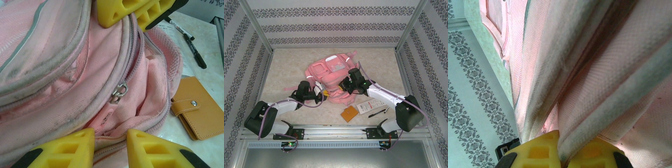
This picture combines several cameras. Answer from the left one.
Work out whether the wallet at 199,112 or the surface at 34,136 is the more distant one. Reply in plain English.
Of the wallet at 199,112 and the surface at 34,136, the camera is farther from the wallet at 199,112.
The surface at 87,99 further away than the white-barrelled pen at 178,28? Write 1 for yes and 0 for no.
0
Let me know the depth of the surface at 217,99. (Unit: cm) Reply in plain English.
From where the picture was taken, the surface at 217,99 is about 26.5 cm away.
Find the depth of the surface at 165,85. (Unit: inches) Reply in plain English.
The surface at 165,85 has a depth from the camera of 4.2 in.
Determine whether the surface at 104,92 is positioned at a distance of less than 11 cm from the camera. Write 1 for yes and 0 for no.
1
